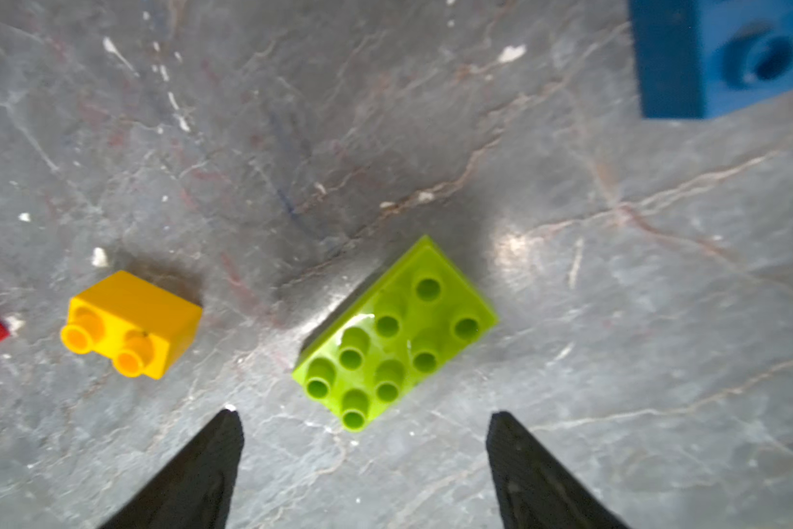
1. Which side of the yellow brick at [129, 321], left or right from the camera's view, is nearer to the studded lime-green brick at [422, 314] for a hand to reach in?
Right
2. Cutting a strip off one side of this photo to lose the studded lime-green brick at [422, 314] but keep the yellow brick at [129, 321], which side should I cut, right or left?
Right
